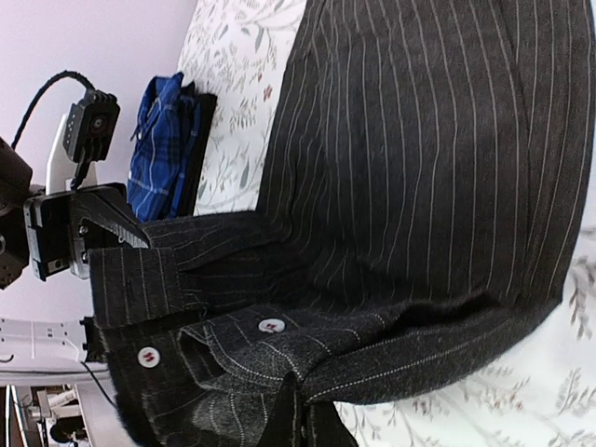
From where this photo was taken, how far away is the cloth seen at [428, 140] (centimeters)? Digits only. 16.6
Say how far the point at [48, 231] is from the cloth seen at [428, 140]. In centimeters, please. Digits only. 26.9
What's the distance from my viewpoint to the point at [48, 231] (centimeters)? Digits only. 18.8
